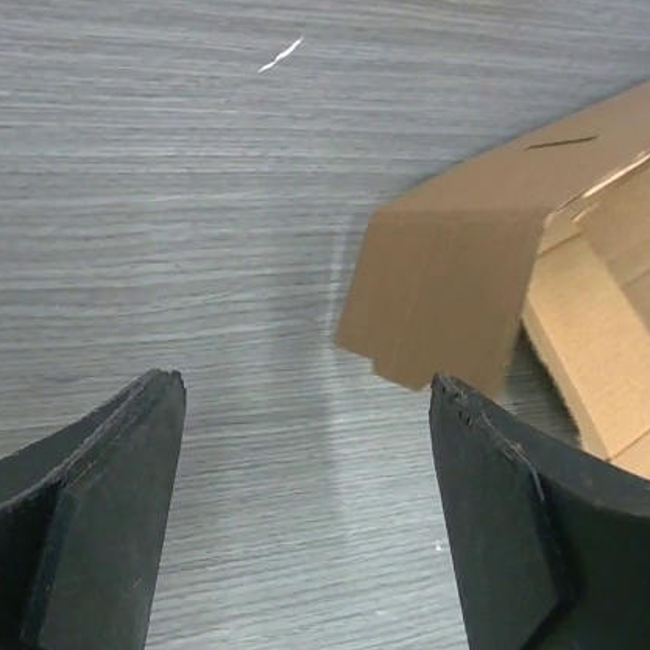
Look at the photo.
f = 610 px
How far forward must the end effector still travel before its fingertips draw even with the box at x=641, y=228 (centimeters)? Reply in plain English. -> Looks like 5.6 cm.
Sideways adjustment for the box at x=641, y=228 (centimeters)? Reply in plain English. -> 10.1 cm right, more or less.
